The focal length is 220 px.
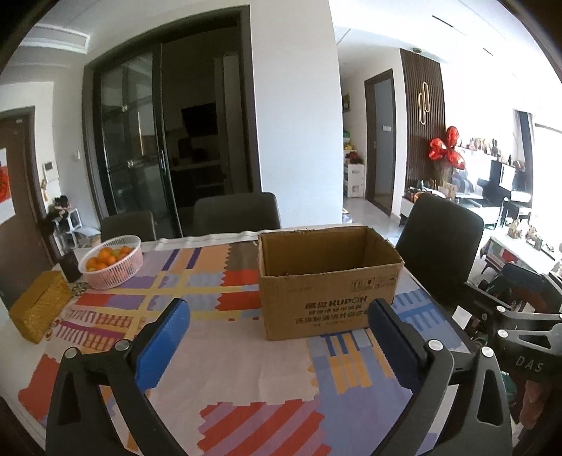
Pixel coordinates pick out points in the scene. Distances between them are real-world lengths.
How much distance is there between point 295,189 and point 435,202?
3.209 ft

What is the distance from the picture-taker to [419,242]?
784 mm

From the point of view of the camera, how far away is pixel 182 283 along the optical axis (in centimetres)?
53.5

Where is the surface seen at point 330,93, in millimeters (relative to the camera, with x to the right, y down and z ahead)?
(362, -1004, 1217)

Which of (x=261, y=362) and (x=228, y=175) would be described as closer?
(x=261, y=362)

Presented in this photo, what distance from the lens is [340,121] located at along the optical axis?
131.3 centimetres

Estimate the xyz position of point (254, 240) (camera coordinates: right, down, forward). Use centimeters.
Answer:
(-8.2, 0.8, 74.2)

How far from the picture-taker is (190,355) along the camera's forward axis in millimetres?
334

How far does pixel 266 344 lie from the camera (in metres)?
0.359

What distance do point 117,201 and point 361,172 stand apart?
11.716 ft

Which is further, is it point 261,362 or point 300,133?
point 300,133

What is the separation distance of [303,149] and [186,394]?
57.69 inches

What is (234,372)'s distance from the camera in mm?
306

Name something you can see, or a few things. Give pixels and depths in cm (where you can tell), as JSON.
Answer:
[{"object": "yellow woven box", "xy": [39, 309]}, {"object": "open cardboard box", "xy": [327, 284], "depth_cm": 30.5}]

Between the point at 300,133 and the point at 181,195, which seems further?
the point at 181,195

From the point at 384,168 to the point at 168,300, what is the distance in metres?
3.634

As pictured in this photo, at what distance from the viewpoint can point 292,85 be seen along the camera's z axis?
1183 millimetres

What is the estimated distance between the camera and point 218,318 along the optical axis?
1.389 ft
